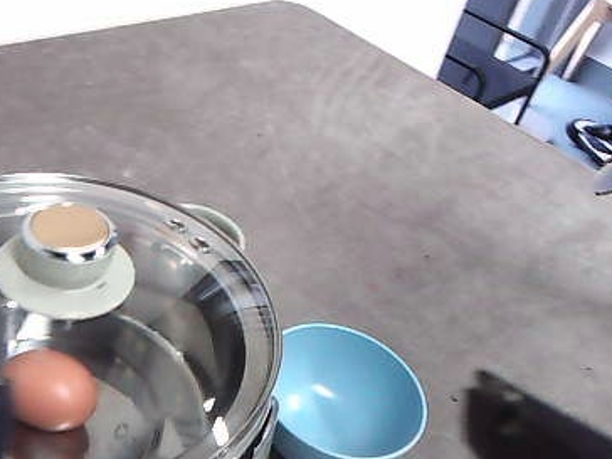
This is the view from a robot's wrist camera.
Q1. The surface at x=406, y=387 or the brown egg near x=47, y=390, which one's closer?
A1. the brown egg near x=47, y=390

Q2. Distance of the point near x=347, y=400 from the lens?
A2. 56.3cm

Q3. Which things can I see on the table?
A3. Lidded pot, egg, blue bowl

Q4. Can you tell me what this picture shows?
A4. A pot with a clear lid and a brown egg visible through it sits beside a blue bowl on a grey tabletop.

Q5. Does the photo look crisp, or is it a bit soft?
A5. A bit soft and grainy

